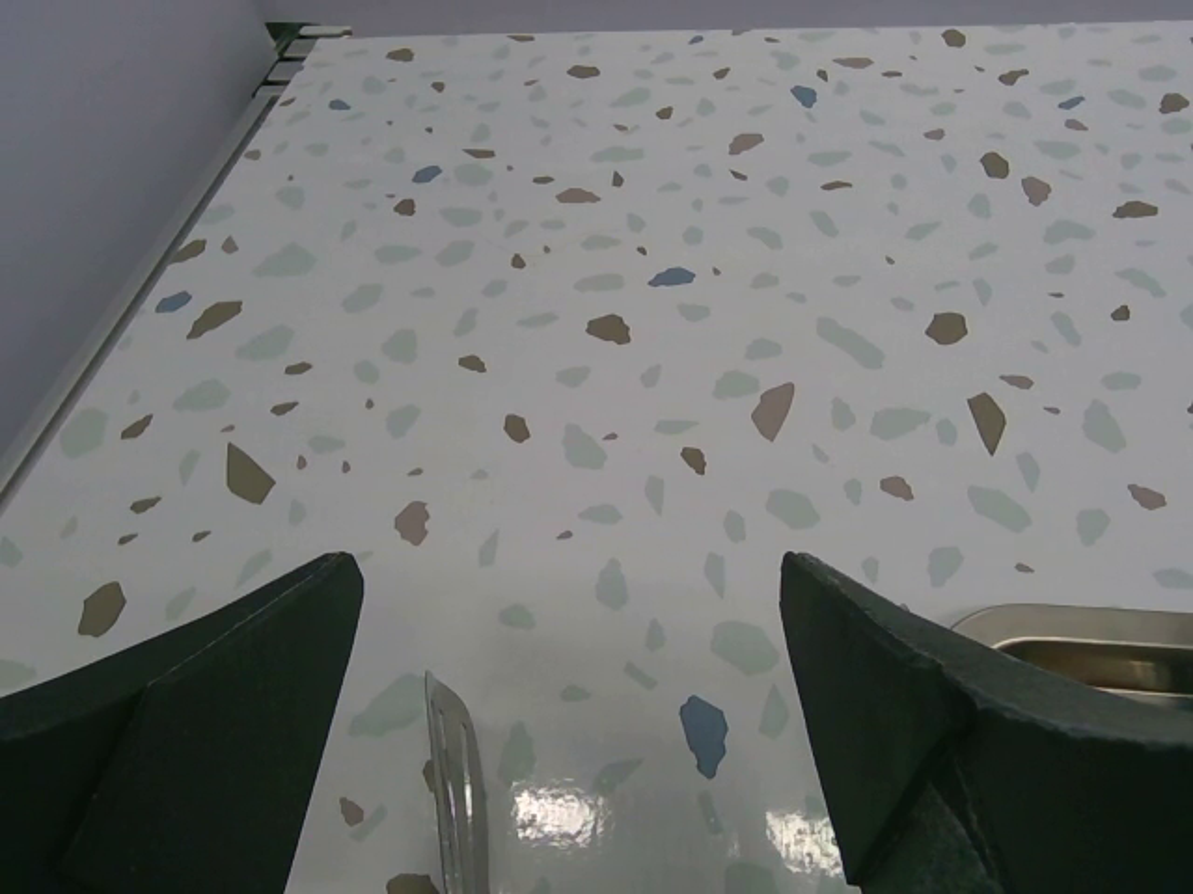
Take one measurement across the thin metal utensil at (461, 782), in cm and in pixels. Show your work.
Physical size ≈ 1.3 cm
Edges: (435, 785), (482, 780)
Size in the image = √((482 − 435)² + (785 − 780)²) = 47 px
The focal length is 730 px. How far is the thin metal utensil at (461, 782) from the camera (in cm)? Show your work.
Distance from the camera = focal length × physical size / size in the image = 730 × 1.3 / 47 = 20.2 cm
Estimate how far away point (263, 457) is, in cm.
26.6
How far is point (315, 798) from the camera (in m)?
0.197
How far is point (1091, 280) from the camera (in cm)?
28.7
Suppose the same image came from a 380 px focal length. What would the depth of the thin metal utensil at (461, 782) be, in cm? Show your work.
Distance from the camera = focal length × physical size / size in the image = 380 × 1.3 / 47 = 10.5 cm
